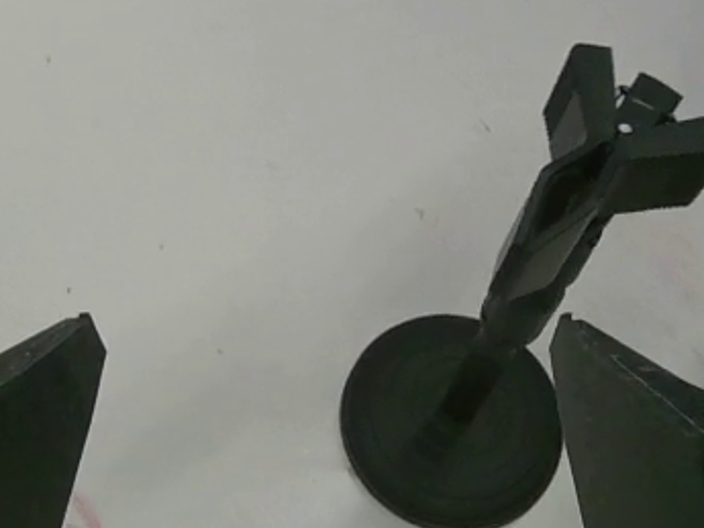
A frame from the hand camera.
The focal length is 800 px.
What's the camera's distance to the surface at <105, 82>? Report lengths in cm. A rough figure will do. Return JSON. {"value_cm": 49}
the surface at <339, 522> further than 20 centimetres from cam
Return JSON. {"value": true}
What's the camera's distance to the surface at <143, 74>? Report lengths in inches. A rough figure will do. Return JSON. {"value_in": 20}
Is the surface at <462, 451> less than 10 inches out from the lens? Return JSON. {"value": false}
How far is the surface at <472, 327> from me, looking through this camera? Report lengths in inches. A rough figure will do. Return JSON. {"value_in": 16}
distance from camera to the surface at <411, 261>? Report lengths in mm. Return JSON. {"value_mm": 448}
